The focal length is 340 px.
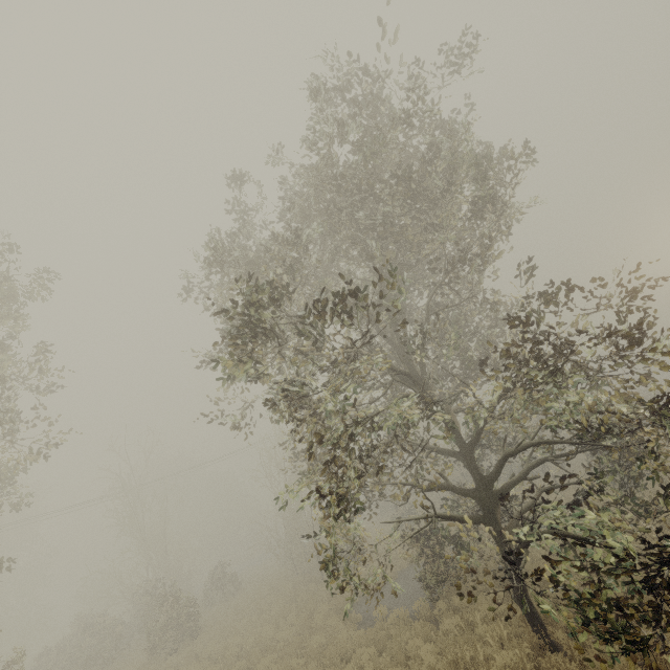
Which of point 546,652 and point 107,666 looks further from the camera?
point 107,666

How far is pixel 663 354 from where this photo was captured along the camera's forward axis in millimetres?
4852

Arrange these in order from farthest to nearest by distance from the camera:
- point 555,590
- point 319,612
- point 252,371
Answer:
point 319,612 → point 555,590 → point 252,371

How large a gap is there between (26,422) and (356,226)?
11215 mm

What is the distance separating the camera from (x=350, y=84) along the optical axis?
824 centimetres

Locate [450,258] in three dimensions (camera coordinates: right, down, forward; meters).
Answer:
(4.13, -2.75, 11.97)

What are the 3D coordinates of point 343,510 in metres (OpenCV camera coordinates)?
(0.16, 3.05, 5.84)

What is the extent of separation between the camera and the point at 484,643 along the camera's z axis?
9.23m

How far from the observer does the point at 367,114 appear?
27.8 feet

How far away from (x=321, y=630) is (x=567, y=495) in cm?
1460

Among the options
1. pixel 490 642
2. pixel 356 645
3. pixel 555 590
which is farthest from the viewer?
pixel 356 645

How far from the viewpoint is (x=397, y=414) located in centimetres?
626

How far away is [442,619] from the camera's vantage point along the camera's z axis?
35.6 feet

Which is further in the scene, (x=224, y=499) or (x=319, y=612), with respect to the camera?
(x=224, y=499)

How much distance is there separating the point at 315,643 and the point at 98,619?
61.6 feet

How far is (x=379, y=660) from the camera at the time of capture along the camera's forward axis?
9891mm

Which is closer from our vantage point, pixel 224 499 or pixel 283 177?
pixel 283 177

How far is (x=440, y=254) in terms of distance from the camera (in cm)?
1152

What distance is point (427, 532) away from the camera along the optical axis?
11.9 metres
